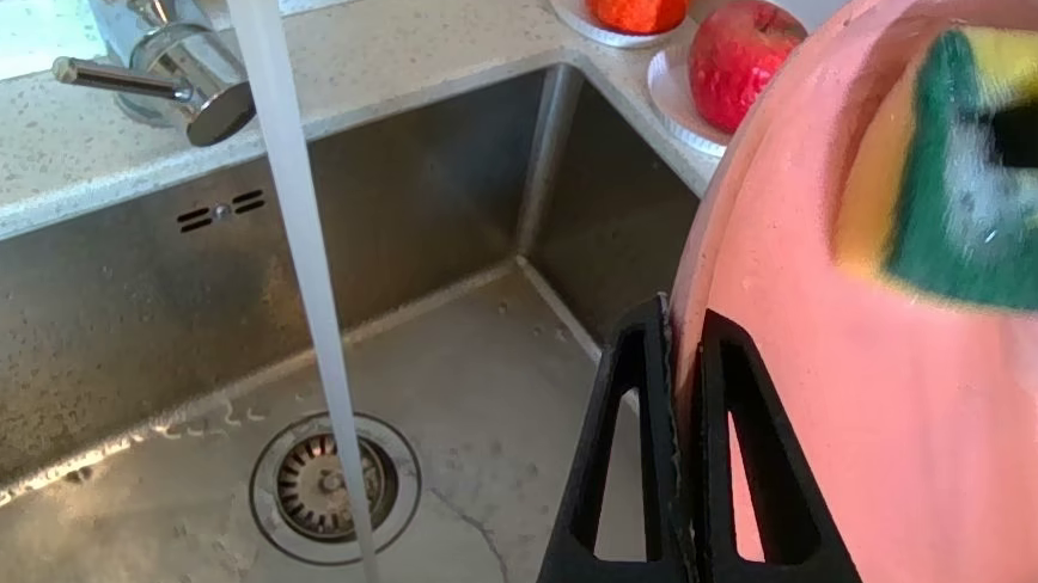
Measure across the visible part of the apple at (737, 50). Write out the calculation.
Actual size ≈ 8.1 cm
Endpoints: (696, 106), (773, 4)
Apparent size = √((773 - 696)² + (106 - 4)²) = 128 px
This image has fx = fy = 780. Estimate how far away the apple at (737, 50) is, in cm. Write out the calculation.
Depth = focal length × actual size / apparent size = 780 × 8.1 / 128 = 49.4 cm
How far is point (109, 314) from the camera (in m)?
0.462
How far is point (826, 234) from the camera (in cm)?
17.1
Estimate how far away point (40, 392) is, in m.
0.469
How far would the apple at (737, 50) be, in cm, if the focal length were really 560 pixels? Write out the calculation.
Depth = focal length × actual size / apparent size = 560 × 8.1 / 128 = 35.4 cm
